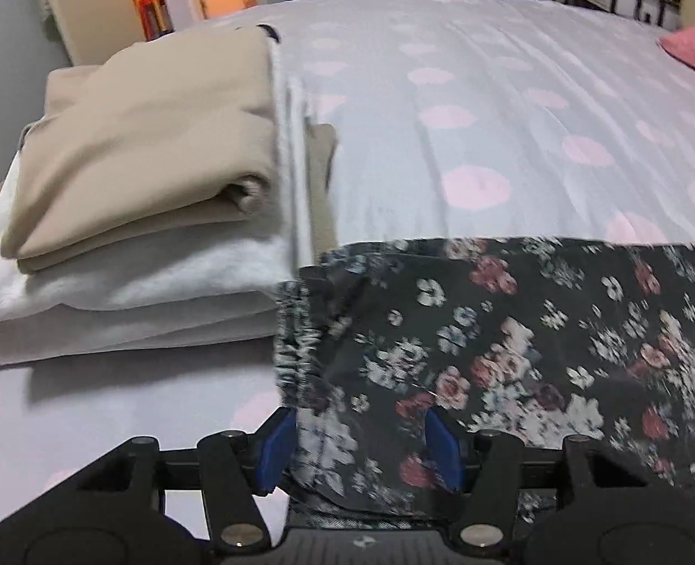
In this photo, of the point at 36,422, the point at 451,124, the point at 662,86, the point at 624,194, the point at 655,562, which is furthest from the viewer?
the point at 662,86

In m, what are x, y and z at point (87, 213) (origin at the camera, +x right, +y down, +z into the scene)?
(-0.132, -0.038, 0.175)

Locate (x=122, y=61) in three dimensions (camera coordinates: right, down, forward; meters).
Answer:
(-0.183, -0.184, 0.258)

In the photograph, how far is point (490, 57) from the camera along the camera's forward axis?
0.575 m

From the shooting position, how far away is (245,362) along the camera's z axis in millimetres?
259

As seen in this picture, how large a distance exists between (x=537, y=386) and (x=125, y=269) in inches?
8.79

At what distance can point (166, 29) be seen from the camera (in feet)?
8.135

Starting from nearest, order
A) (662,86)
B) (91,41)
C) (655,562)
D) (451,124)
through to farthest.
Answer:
1. (655,562)
2. (451,124)
3. (662,86)
4. (91,41)

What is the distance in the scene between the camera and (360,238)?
32.2cm

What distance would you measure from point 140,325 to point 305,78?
0.471 metres

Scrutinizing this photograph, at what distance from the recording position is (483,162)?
38.0cm

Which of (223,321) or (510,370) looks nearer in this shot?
(510,370)

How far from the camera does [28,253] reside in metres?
0.172

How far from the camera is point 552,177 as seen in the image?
360mm

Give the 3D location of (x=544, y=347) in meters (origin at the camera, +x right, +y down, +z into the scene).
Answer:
(0.103, 0.033, 0.194)

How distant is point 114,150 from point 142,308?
9.3cm

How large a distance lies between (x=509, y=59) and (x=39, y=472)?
80.6 cm

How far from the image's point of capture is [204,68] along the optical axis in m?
0.243

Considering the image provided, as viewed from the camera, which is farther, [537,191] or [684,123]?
[684,123]

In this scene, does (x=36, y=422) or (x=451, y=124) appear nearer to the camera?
(x=36, y=422)

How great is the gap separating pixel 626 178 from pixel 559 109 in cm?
15.2

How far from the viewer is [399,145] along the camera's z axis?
1.334 ft

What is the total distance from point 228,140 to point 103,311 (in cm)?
12.5
